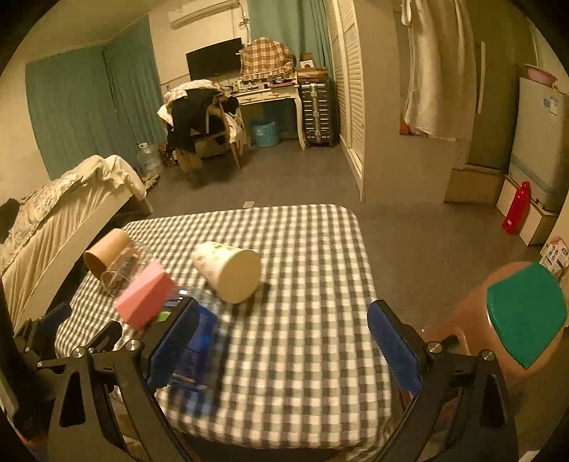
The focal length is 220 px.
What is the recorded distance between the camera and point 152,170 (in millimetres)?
2236

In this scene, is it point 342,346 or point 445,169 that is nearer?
point 342,346

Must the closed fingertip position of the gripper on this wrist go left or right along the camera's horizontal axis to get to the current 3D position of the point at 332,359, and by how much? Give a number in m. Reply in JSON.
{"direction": "right", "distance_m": 0.048}

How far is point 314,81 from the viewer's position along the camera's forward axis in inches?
65.96

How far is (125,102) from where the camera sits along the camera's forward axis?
221.6 centimetres

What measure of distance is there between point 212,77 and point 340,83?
1477 millimetres

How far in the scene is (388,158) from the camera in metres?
1.043

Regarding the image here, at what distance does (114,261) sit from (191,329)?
29.0cm

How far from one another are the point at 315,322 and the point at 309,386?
0.077 meters

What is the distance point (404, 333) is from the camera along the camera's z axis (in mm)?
75

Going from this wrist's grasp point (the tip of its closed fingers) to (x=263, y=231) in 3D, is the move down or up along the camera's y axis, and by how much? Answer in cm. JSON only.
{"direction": "up", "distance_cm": 4.9}

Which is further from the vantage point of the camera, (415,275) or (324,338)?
(415,275)

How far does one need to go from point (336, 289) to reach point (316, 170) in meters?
1.564

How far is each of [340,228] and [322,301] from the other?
0.141 m

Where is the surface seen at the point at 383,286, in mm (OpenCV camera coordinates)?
(410, 199, 830)

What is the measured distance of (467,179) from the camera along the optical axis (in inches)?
40.28

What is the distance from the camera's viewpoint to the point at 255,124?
7.303 ft

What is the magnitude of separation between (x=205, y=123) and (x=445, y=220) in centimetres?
170.6

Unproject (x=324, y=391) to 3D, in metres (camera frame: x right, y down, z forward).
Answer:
(0.039, 0.148, 0.173)

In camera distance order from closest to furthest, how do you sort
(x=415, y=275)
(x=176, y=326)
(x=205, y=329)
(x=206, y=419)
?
(x=176, y=326) < (x=206, y=419) < (x=205, y=329) < (x=415, y=275)

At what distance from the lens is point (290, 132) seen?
7.708 ft

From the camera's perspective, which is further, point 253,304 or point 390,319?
point 253,304

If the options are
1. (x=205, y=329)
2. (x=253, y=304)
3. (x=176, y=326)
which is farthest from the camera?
(x=253, y=304)

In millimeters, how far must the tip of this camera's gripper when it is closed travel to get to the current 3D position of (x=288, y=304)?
138

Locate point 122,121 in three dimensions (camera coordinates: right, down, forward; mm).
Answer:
(-2567, -1857, 2394)

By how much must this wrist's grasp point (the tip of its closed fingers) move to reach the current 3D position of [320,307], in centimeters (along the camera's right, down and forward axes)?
(4.1, 4.6, 12.0)

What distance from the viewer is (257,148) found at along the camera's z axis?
92.27 inches
